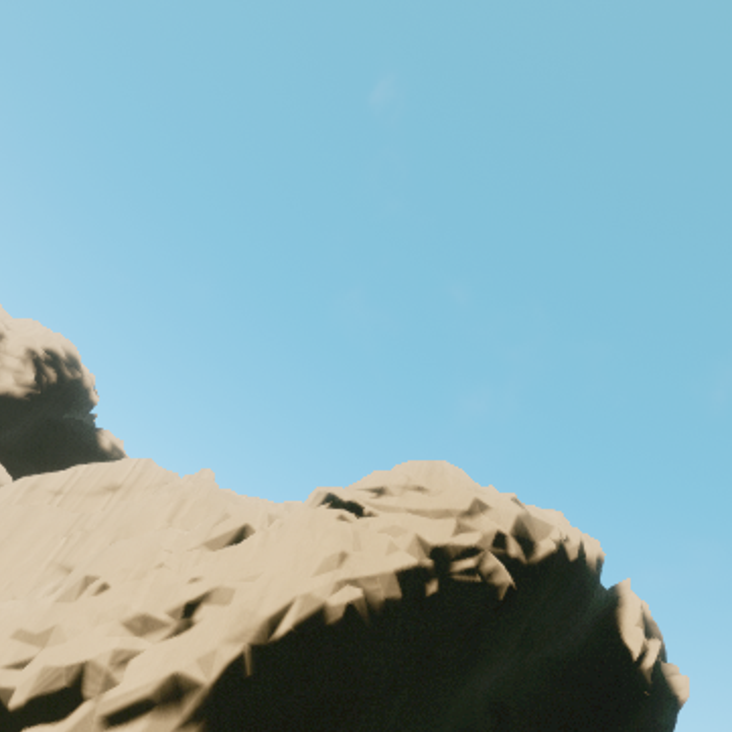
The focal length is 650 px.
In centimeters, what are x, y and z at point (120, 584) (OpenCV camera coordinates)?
(-660, 595, 1674)

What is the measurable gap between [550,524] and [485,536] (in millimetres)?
3039

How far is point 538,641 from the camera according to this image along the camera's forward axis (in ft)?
67.2

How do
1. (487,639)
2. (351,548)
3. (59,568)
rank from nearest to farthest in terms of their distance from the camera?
(351,548) < (487,639) < (59,568)

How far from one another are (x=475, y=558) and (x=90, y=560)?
1118 cm

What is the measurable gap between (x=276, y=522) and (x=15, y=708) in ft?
26.1

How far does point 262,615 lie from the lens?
14419 millimetres

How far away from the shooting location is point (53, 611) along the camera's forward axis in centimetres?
1645

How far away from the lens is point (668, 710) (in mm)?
20780

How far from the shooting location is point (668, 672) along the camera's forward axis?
22.1 m

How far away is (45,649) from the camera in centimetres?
1549

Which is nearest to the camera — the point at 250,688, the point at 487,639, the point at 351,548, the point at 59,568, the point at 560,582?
the point at 250,688

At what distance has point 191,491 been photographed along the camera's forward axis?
2855cm

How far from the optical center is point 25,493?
1414 inches

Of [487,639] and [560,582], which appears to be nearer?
[487,639]

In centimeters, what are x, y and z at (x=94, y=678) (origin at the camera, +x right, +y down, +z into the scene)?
(-628, 727, 1426)

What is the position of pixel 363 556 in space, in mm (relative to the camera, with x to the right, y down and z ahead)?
(-89, 4955, 16356)

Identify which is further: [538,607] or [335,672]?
[538,607]

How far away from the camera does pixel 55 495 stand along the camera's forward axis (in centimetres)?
3589

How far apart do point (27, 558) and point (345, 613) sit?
1917 cm

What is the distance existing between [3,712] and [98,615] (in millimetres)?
2914

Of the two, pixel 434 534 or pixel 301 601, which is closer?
pixel 301 601

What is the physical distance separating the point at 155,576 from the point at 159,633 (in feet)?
6.84
